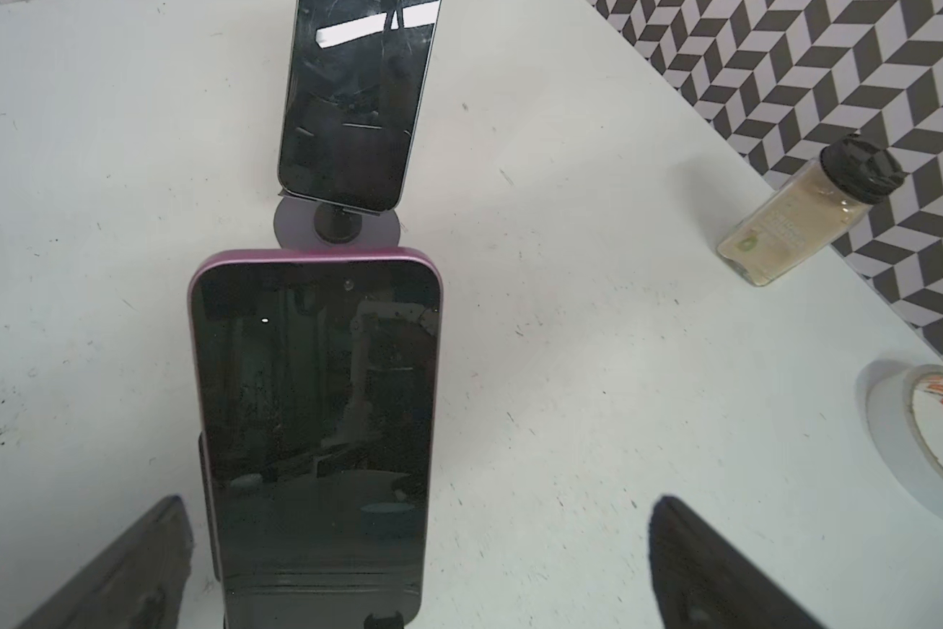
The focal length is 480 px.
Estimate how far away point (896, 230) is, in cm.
41.7
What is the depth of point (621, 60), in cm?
48.8
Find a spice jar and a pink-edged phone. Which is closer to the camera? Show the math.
Spice jar: at (833, 191), depth: about 29.6 cm
Pink-edged phone: at (314, 329), depth: about 14.3 cm
Compare the depths: 14.3 < 29.6
Closer to the camera: pink-edged phone
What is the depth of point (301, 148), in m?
0.266
